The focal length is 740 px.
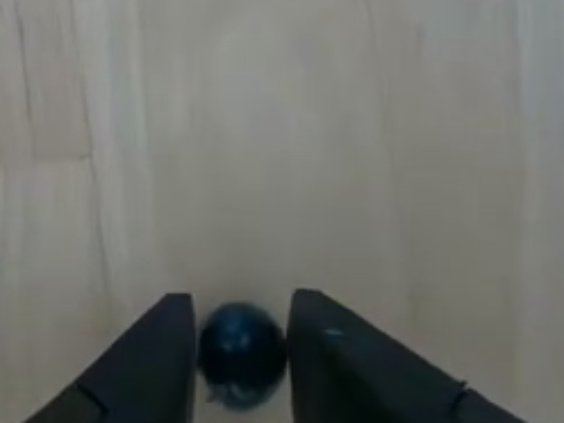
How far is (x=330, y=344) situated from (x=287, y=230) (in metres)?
0.038

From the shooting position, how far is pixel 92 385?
2.87 inches

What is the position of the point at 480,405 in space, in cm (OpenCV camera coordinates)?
(1.9, 1.9, 7.6)

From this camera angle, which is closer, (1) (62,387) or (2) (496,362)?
(1) (62,387)

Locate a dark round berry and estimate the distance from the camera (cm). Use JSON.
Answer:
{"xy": [239, 351], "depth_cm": 11.0}

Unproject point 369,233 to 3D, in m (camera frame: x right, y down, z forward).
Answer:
(0.014, 0.003, 0.124)

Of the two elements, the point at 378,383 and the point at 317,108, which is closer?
the point at 378,383

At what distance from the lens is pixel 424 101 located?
4.96 inches

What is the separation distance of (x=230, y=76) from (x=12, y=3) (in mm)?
39

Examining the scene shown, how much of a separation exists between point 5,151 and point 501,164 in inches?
3.22

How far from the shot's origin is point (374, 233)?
0.124 meters

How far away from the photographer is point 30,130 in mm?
119

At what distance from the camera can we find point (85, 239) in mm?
119

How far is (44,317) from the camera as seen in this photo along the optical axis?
4.63 inches

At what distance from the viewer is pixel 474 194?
0.126 m

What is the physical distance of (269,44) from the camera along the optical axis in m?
0.124

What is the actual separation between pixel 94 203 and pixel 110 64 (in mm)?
24
